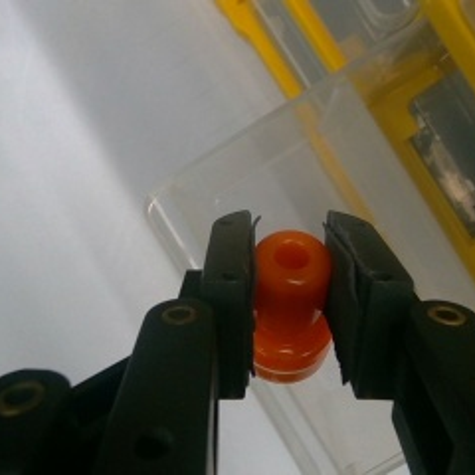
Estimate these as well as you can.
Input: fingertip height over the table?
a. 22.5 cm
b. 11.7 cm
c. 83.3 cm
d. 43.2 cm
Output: a
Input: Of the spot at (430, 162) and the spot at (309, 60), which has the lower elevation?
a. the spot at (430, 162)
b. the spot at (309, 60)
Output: b
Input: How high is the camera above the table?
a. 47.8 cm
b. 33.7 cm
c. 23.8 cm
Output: b
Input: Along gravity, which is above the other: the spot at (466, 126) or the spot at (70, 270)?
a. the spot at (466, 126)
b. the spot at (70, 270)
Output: a
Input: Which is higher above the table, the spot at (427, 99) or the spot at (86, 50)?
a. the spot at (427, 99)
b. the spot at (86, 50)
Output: a
